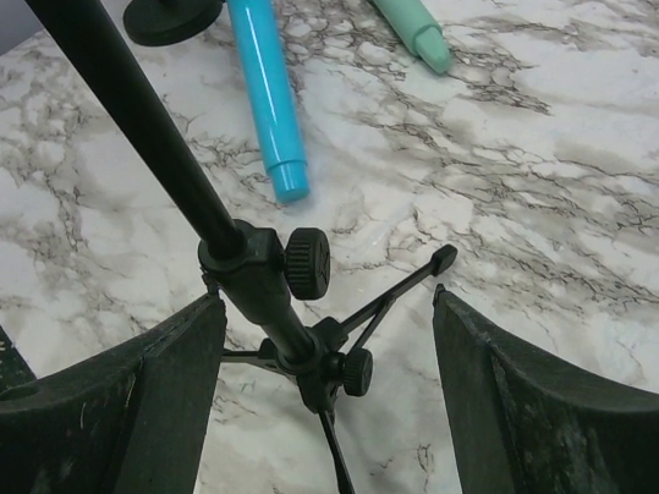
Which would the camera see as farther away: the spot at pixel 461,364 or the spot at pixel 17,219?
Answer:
the spot at pixel 17,219
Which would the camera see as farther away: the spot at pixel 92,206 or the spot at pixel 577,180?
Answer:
the spot at pixel 92,206
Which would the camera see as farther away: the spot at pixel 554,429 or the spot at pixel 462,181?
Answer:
the spot at pixel 462,181
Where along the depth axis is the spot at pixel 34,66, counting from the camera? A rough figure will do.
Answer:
roughly 528 millimeters
